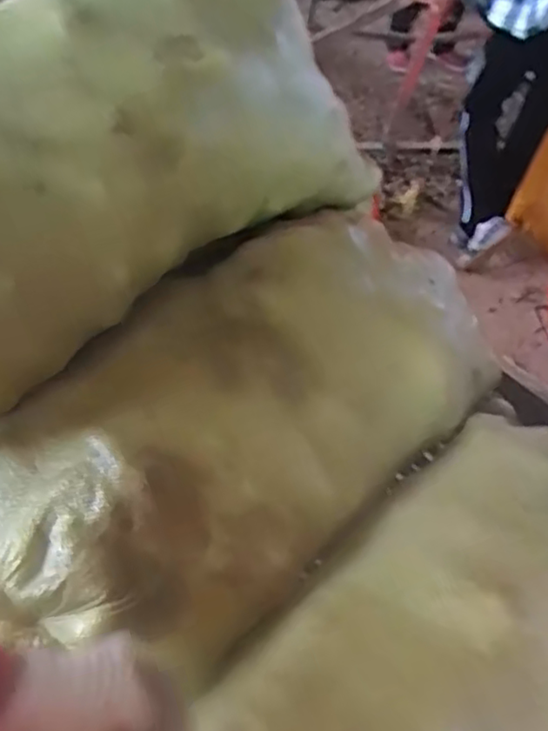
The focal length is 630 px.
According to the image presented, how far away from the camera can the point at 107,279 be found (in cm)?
64.3

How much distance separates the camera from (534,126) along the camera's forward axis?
243.4cm

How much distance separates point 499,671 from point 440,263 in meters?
0.524

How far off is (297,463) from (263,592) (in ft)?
0.473

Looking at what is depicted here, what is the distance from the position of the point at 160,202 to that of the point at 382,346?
310 millimetres

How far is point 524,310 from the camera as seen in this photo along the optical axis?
245.3 cm

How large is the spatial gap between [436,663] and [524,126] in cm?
229.0

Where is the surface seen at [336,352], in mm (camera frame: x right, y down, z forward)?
(70, -11, 758)

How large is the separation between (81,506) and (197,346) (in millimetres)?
224

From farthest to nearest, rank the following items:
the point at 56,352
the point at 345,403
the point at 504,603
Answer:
the point at 345,403
the point at 56,352
the point at 504,603

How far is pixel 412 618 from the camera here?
1.919ft

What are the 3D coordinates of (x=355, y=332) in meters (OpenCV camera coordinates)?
(0.093, -0.033, 0.772)

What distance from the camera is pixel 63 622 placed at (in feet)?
1.711

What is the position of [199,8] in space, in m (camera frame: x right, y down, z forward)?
(-0.096, -0.424, 0.843)

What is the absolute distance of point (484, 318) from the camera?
90.95 inches

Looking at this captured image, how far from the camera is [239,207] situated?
761 millimetres

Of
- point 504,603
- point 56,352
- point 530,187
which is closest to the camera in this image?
point 504,603

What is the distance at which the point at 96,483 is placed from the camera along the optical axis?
580 mm

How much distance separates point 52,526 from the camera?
0.561 m

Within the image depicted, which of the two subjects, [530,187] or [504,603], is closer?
[504,603]

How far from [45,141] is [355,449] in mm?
443

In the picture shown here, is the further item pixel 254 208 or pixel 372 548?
pixel 254 208
